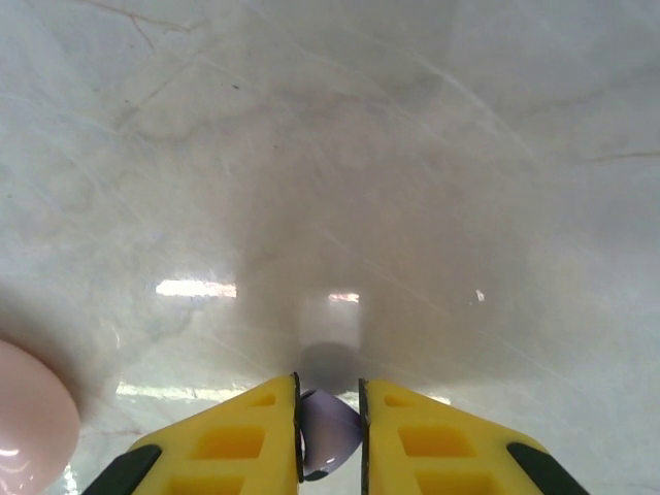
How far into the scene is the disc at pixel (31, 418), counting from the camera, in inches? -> 3.4 inches
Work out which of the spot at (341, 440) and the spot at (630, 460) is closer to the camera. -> the spot at (341, 440)
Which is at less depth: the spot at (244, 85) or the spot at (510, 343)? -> the spot at (244, 85)
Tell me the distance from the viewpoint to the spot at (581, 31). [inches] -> 2.4 inches
